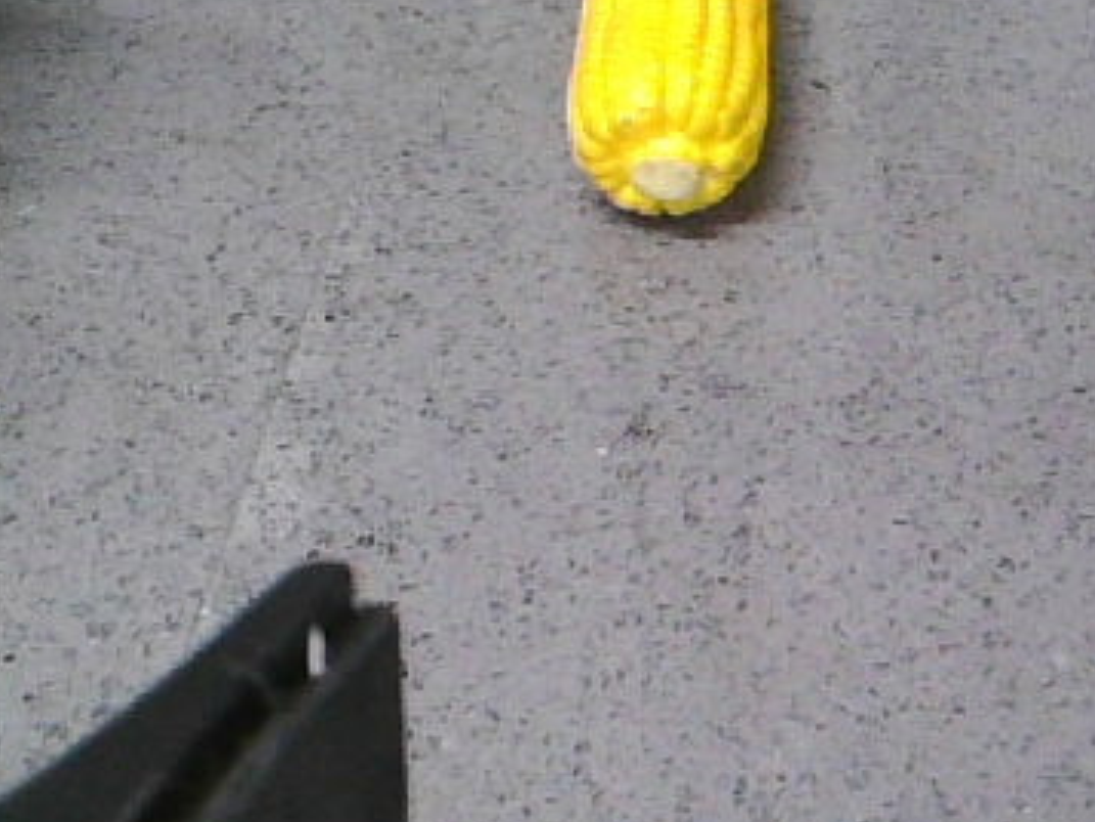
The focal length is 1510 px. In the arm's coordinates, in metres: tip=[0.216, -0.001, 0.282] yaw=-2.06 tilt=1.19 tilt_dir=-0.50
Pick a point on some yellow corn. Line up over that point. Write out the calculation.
Yellow corn: at (667, 81)
Where the gripper would land: below the picture
Error right in the picture ≈ -0.025 m
Error up in the picture ≈ 0.237 m
Picture right, in the arm's axes = (cos(yaw), sin(yaw)) = (cos(-2.06), sin(-2.06)) = (-0.470, -0.883)
Picture up, in the arm's axes = (-sin(yaw), cos(yaw)) = (0.883, -0.470)
Move = error right × picture right + error up × picture up = -0.025 × (-0.470, -0.883) + 0.237 × (0.883, -0.470) = (0.221, -0.089) m
Target = tip + move = (0.216, -0.001) + (0.221, -0.089) = (0.437, -0.090) m
Length of the move = √(0.221² + (-0.089)²) = 0.238 m
Lined up to begin with (within 0.02 m)? 0.238 ≥ 0.02, so no
